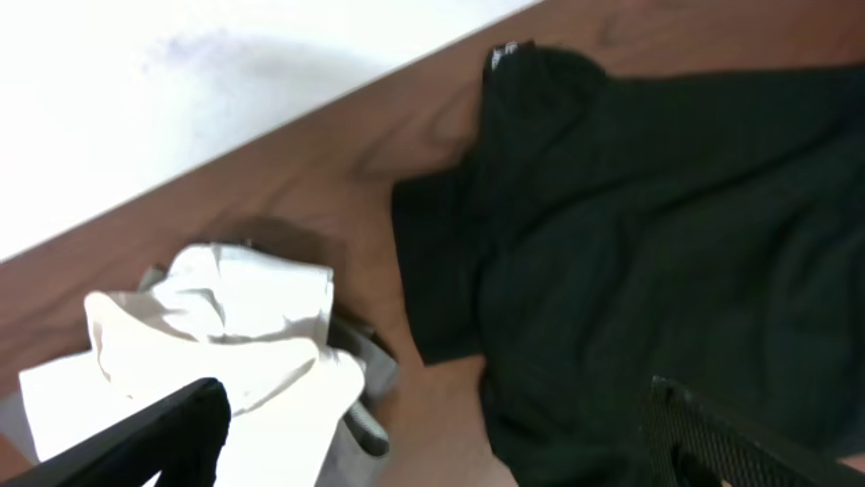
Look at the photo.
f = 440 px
> Pick the white garment near 226,323 as your reference: is the black fabric near 631,244 to the left or to the right in the frame?
Right.
> Vertically in the image, from the white garment near 226,323 to the black fabric near 631,244: up or down?
Up.
